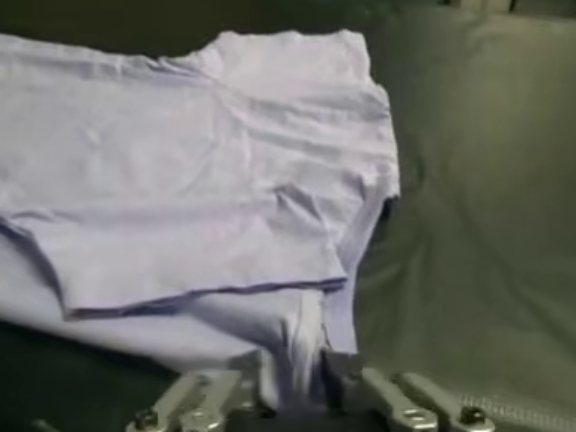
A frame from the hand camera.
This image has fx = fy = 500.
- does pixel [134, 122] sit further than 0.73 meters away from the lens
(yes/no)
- No
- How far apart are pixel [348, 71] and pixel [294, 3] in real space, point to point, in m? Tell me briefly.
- Approximately 0.184 meters.
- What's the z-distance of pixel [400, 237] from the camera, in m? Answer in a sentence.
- I'd say 0.318 meters.
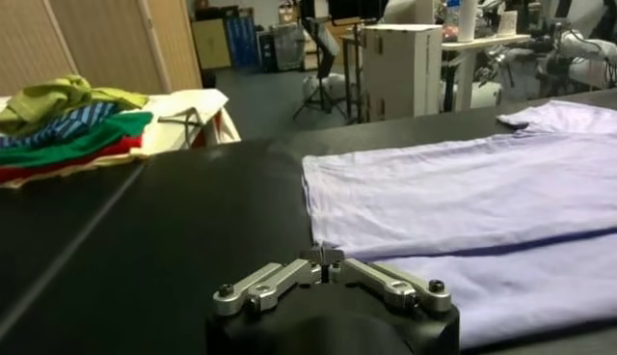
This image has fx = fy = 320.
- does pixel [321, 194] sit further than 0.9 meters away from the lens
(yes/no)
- No
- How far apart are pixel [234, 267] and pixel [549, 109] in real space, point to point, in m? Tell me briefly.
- Approximately 0.574 meters.
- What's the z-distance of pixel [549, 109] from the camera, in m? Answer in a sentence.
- I'd say 0.534 meters.
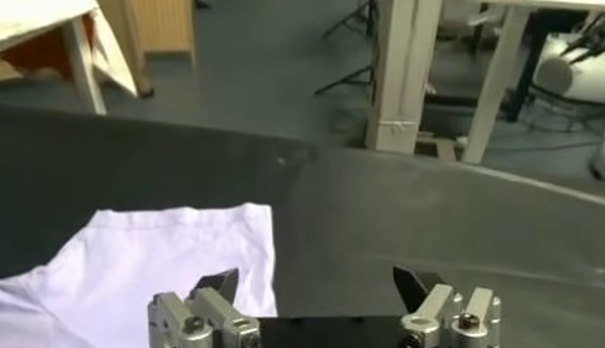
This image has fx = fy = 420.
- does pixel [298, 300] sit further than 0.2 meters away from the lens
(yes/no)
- Yes
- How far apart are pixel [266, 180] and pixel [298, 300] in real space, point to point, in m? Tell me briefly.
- Approximately 0.139 meters.
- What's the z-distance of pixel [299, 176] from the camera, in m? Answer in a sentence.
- I'd say 0.403 meters.
